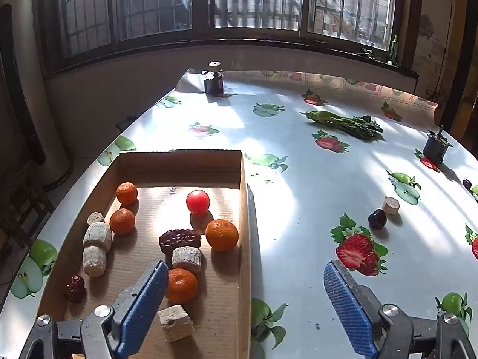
is the red tomato @ (198,201) less than 7 centimetres across
[A] No [B] Yes
B

Which side of the image should the dark round fruit @ (74,287) move toward to become horizontally centred?
[A] right [B] left
A

If the robot picked up the dark round fruit @ (74,287), which horizontal direction would it need to carry it to reach the red tomato @ (198,201)?
[A] right [B] left
A

